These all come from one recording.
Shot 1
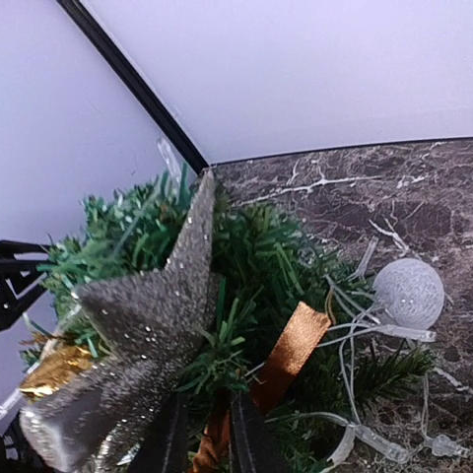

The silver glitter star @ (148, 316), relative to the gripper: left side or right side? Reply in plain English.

Left, as far as I can tell.

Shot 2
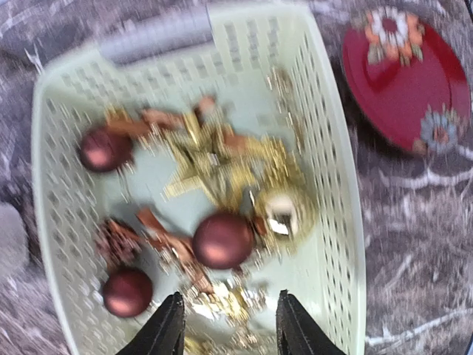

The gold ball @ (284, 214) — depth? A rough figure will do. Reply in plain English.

Maybe 0.17 metres.

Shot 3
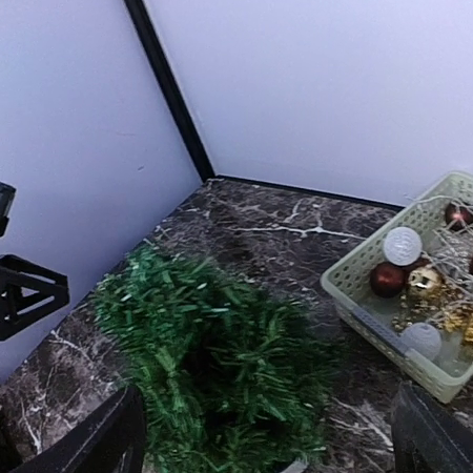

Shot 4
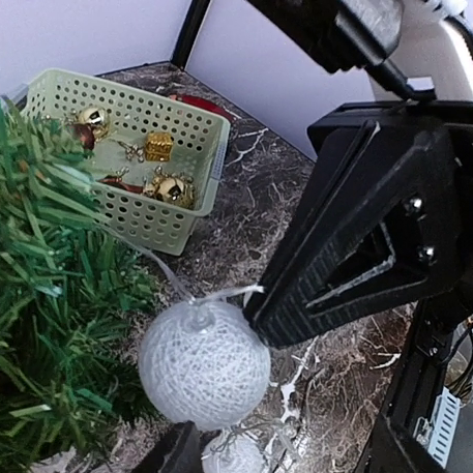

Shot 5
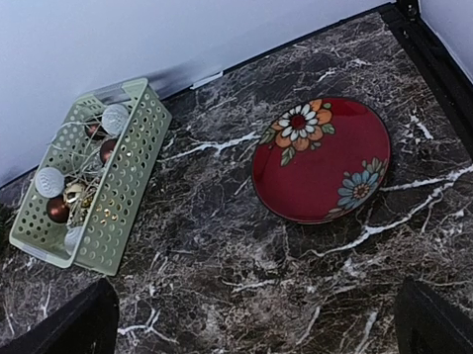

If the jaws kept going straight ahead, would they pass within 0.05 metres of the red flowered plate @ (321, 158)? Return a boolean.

false

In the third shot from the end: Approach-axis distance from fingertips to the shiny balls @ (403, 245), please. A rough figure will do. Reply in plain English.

0.32 metres or so.

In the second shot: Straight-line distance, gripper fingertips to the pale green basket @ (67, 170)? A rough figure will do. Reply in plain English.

0.17 metres in a straight line.

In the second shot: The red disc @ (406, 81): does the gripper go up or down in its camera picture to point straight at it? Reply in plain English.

It has to go up to point at the red disc @ (406, 81).

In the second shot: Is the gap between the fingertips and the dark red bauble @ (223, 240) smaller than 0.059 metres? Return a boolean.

false

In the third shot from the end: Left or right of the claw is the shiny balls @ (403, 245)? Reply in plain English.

Right, no doubt.

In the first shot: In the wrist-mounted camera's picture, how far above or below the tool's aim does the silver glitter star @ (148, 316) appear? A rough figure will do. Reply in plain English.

Move 0.03 metres up.

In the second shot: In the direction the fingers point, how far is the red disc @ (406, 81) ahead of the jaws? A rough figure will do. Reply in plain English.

I'd say 0.15 metres.

